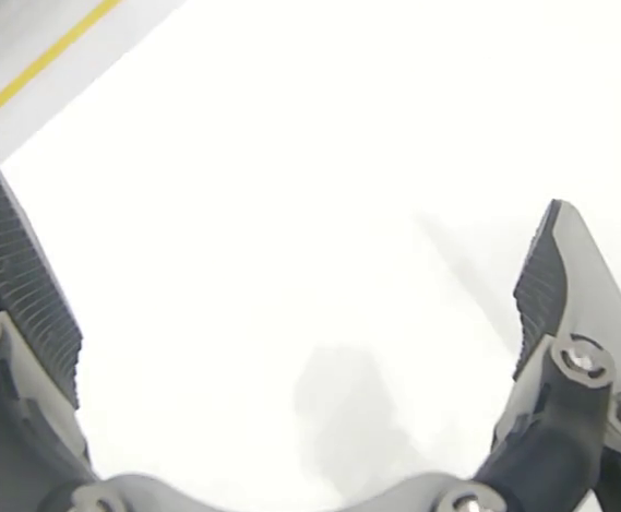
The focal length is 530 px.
How much distance separates the camera from the spot at pixel <131, 9> in centimeters? Format: JSON
=> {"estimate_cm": 172.0}
Is it the case that the spot at pixel <115, 57> is closer to the camera than the spot at pixel <370, 453>? Format: JSON
=> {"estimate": false}
Looking at this photo, what's the depth of the spot at pixel <414, 417> in centimeters? Format: JSON
=> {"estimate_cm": 20.7}
So how far away from us is the spot at pixel <150, 79> in this picture in centimeters? Format: JSON
=> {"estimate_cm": 34.2}
